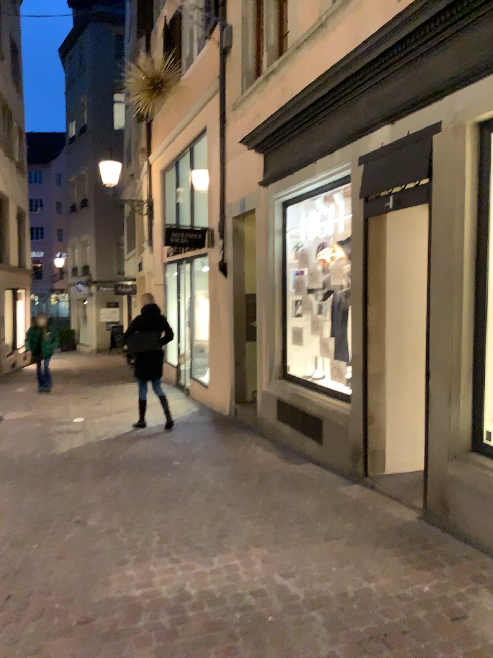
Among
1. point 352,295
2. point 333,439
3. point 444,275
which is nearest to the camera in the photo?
point 444,275

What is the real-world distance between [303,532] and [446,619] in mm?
1145

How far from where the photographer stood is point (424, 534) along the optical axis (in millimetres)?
3297

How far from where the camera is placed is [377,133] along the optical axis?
156 inches

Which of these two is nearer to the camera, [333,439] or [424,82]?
[424,82]

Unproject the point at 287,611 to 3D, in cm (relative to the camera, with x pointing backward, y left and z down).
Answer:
(-249, -19, 132)

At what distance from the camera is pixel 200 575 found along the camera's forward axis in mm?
2873

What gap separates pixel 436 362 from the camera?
342 centimetres

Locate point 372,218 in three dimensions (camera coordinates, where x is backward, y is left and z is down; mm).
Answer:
(-4180, -971, -790)

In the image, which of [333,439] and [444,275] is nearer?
[444,275]

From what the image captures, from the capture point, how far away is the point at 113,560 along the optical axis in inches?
122

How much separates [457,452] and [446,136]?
193cm

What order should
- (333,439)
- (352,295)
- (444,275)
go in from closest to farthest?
(444,275) < (352,295) < (333,439)

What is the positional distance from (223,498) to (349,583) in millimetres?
1513

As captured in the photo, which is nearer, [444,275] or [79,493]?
[444,275]

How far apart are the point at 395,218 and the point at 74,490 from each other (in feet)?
11.0

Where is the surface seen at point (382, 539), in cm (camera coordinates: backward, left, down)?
(-324, -81, 129)

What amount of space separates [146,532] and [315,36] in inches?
165

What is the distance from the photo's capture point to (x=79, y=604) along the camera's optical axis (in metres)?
2.62

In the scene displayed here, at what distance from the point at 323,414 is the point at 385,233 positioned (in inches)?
67.1

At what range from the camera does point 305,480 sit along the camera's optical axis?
14.6 feet

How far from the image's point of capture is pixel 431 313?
11.3ft

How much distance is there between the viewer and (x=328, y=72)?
4.20 metres
